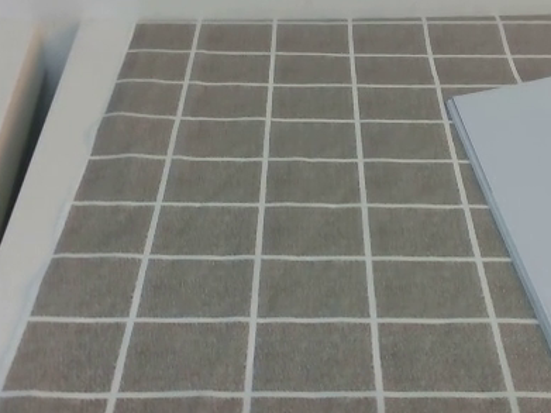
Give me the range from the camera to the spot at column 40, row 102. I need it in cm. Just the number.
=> 55.8
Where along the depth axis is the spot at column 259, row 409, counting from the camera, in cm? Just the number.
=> 30.9
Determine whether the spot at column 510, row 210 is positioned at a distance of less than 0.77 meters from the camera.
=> yes
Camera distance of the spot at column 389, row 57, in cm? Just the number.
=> 53.5
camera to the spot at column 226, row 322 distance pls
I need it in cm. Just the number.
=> 34.7
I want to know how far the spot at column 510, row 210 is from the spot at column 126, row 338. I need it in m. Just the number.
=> 0.188
